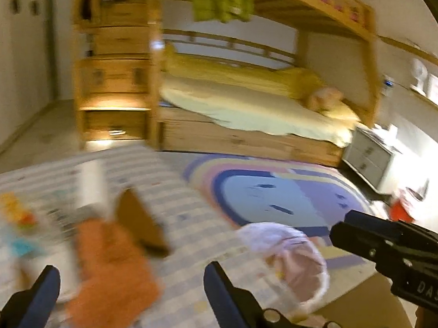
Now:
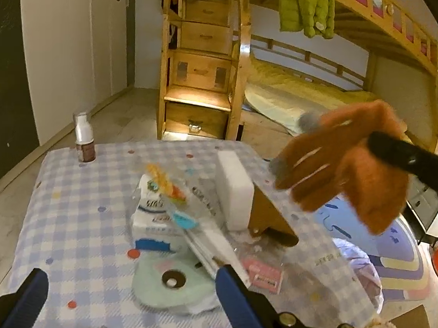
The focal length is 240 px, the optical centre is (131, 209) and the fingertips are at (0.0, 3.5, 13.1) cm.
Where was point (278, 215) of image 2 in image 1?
[150, 223]
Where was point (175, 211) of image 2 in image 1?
[15, 238]
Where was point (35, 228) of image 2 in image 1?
out of view
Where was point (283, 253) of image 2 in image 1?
[161, 263]
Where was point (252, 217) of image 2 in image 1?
[115, 230]
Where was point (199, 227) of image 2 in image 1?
[40, 251]
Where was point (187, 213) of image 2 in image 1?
[34, 238]
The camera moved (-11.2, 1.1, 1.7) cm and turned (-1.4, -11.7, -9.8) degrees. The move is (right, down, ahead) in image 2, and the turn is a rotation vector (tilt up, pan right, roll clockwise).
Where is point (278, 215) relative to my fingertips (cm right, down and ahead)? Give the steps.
In image 1: (150, 223)
Lens distortion: too large to triangulate
Depth ≈ 27.6 cm
Right of the camera ≈ 19.6 cm
Down from the camera ≈ 0.9 cm
Offset = (right, down, depth) − fingertips = (19.6, 0.9, 27.6) − (0.0, 3.5, 13.1) = (19.6, -2.6, 14.5) cm
Would the fingertips close on that exact spot? no
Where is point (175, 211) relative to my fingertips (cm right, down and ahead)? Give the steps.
In image 1: (15, 238)
Lens distortion: too large to triangulate
Depth ≈ 22.1 cm
Right of the camera = (x − centre x) × depth / focal length = (175 − 131) × 22.1 / 240 = 4.1 cm
Down from the camera = (y − centre y) × depth / focal length = (211 − 209) × 22.1 / 240 = 0.2 cm
Offset = (right, down, depth) − fingertips = (4.1, 0.2, 22.1) − (0.0, 3.5, 13.1) = (4.1, -3.3, 9.0) cm
Would the fingertips close on that exact spot? no
